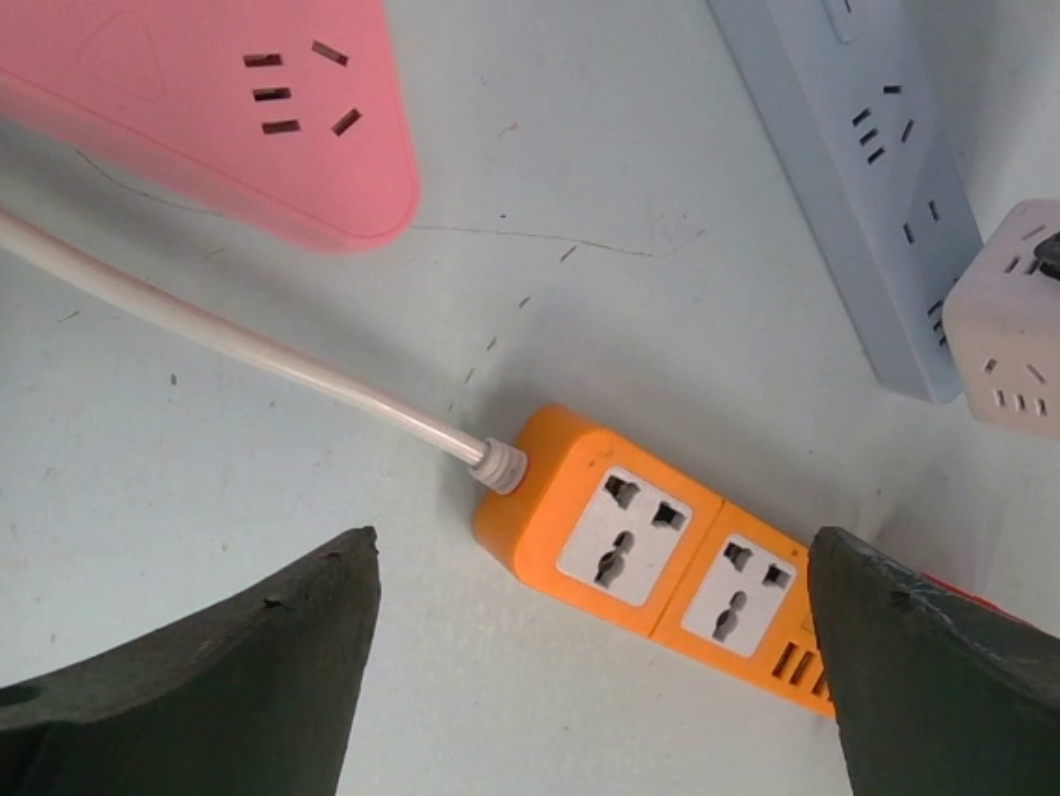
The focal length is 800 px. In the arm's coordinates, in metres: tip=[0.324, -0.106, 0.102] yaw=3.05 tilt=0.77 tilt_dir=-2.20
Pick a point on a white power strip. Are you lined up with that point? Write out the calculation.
White power strip: pixel (828, 54)
Where the gripper would land if it went straight down: (464, 455)
Error right in the picture ~ 0.107 m
Error up in the picture ~ 0.109 m
Picture right, in the arm's axes = (cos(yaw), sin(yaw)) = (cos(3.05), sin(3.05)) = (-0.996, 0.091)
Picture up, in the arm's axes = (-sin(yaw), cos(yaw)) = (-0.091, -0.996)
Move = error right * picture right + error up * picture up = 0.107 * (-0.996, 0.091) + 0.109 * (-0.091, -0.996) = (-0.116, -0.099) m
New position = tip + move = (0.324, -0.106) + (-0.116, -0.099) = (0.208, -0.205) m
Distance to move = sqrt((-0.116)**2 + (-0.099)**2) = 0.153 m
Lined up (within 0.02 m)? 0.153 >= 0.02, so no
